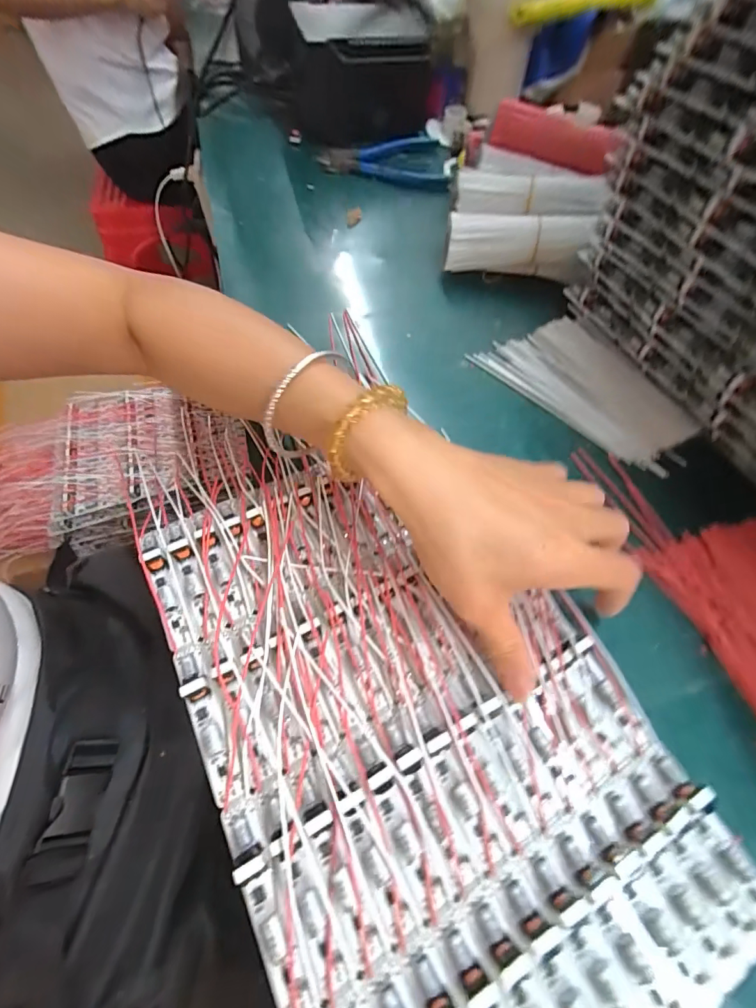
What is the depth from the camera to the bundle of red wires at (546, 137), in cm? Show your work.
Opposite edges: (493, 119), (612, 156)
True span across the line of sight ≈ 11.0 cm
Span in pixels = sqrt((612 - 493)^2 + (156 - 119)^2) = 125 px
Focal length ≈ 420 px
Distance = focal length * true span / span in pixels = 420 * 11.0 / 125 = 37.0 cm
